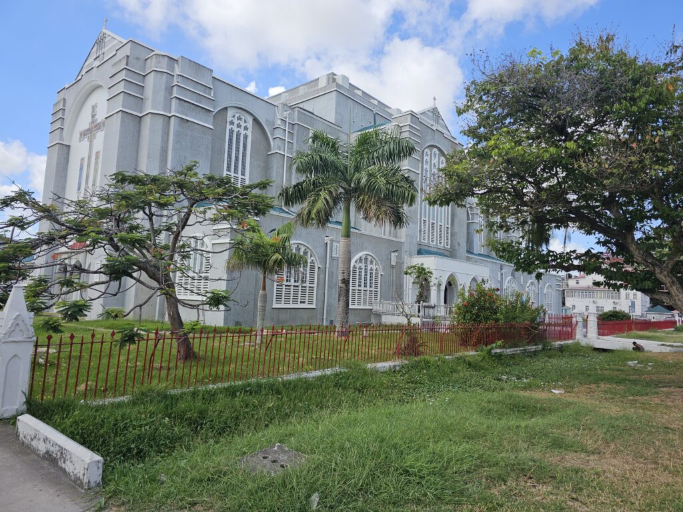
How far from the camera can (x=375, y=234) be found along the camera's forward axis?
2383 centimetres

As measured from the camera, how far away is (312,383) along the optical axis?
7.54m

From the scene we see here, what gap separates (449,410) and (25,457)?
5.12 metres

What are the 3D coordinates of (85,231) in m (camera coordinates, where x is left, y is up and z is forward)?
(3.71, 0.35, 6.60)

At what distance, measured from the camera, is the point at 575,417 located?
21.0ft

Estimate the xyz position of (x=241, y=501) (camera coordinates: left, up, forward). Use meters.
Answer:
(0.78, -1.91, 3.55)

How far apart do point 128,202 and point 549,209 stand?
8298 millimetres

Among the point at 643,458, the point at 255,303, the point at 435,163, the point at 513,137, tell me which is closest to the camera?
the point at 643,458

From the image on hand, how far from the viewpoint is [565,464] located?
4523 millimetres

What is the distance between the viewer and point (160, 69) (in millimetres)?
19656

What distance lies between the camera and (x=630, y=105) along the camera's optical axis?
8.28 m

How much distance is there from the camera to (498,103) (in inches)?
384

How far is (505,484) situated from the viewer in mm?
4031

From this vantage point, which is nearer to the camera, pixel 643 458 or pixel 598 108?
pixel 643 458

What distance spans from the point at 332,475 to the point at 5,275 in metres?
5.14

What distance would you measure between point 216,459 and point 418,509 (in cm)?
199

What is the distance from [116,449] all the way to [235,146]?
19.0m

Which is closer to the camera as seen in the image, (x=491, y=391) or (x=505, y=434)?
(x=505, y=434)

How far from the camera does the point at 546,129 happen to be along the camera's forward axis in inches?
372

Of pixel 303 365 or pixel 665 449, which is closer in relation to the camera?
pixel 665 449

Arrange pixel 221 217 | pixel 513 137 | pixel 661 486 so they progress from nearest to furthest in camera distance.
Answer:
pixel 661 486
pixel 221 217
pixel 513 137

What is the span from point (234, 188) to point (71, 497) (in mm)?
5558

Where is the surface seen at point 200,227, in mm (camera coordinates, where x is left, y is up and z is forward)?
(5650, 1162, 18250)
